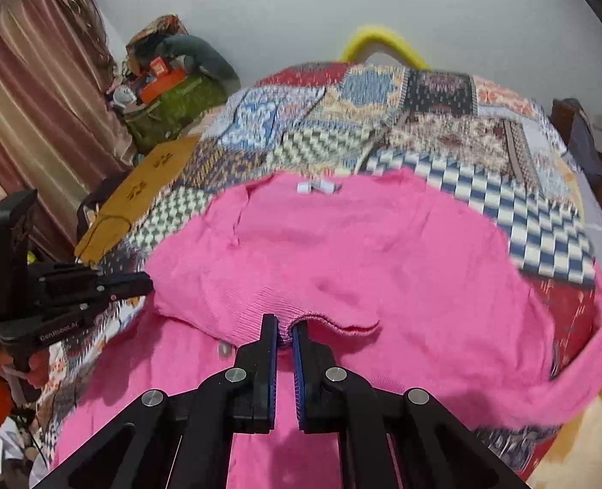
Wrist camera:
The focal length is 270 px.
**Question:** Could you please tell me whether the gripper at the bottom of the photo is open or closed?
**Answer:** Its jaws look nearly closed, with the tips close together at the fabric.

**Question:** Find the distance between the spot at <161, 325> and the camera. Answer in inches.
**Answer:** 8.4

**Question:** Between the tan board at <145, 175> and the spot at <280, 188>, which is at greater depth?
**Answer:** tan board at <145, 175>

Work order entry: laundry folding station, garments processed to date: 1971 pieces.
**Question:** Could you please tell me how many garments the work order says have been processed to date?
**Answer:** 1971 pieces.

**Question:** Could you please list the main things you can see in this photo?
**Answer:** I can see a pink garment on a patchwork bedspread, black gripper jaws, another black device at the left, a curtain, a tan board, a pile of items including a green bag, and a yellow curved object.

**Question:** What's the as-the-crow-flies distance from the spot at <86, 305> to the spot at <339, 66> (inches)?
**Answer:** 27.0

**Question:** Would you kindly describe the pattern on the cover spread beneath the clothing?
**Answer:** It has a patchwork pattern that mixes checkered squares with floral and other ornate patches.

**Question:** Distance of the spot at <86, 305> from the lens (inches)?
**Answer:** 5.7

